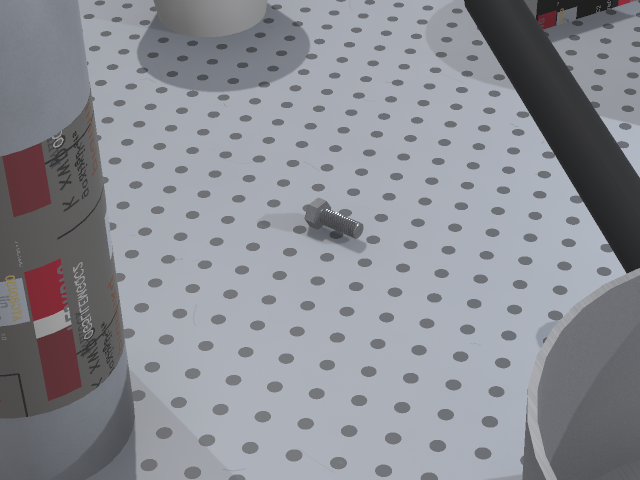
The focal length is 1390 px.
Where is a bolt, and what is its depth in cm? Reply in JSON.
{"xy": [331, 219], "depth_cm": 64.2}
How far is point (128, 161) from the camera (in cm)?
69.8
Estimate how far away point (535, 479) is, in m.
0.405
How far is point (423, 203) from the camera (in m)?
0.665
